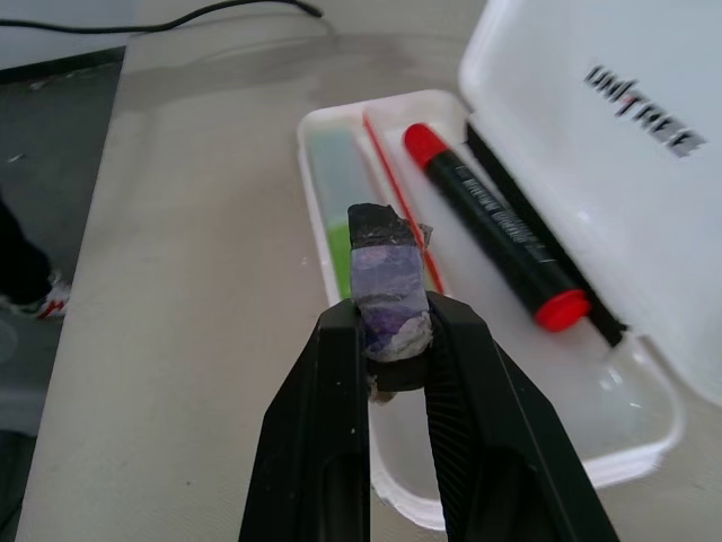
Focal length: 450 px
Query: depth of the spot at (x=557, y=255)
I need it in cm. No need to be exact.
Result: 18
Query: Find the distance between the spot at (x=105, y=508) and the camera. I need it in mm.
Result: 144
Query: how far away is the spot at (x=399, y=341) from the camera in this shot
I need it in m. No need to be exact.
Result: 0.08
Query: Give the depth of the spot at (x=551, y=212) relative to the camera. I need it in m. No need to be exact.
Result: 0.19
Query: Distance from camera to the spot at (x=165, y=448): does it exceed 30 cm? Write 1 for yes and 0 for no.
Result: 0
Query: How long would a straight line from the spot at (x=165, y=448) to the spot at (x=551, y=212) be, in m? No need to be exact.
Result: 0.18
